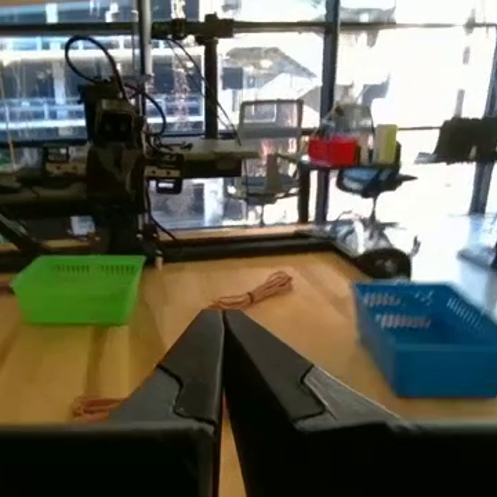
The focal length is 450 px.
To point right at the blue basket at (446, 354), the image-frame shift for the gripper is down.
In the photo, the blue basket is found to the right of the gripper.
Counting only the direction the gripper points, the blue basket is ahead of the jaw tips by twenty-two centimetres.
